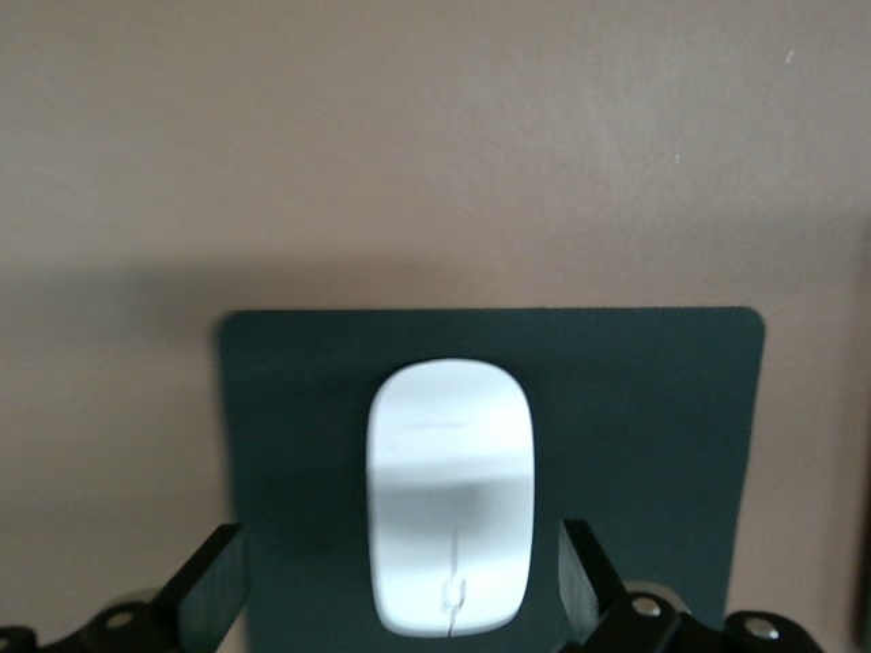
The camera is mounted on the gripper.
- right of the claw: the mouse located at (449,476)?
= yes
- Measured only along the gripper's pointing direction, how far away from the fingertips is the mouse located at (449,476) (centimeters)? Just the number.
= 2.2
